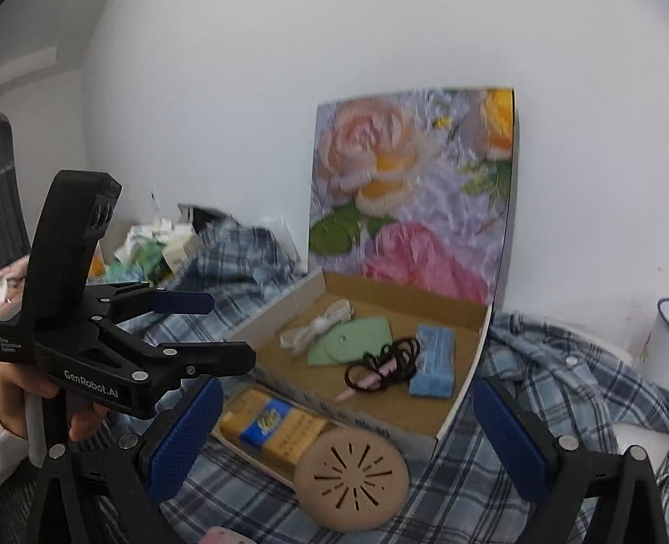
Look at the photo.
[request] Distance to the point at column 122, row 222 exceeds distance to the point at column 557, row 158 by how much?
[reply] By about 0.940 m.
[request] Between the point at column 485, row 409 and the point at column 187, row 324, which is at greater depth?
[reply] Looks like the point at column 187, row 324.
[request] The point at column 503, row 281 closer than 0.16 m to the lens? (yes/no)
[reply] no
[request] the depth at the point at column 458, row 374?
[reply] It's about 0.269 m away.
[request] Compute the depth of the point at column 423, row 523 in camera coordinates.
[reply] About 0.145 m.
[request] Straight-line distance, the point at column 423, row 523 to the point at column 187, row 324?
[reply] 0.379 m
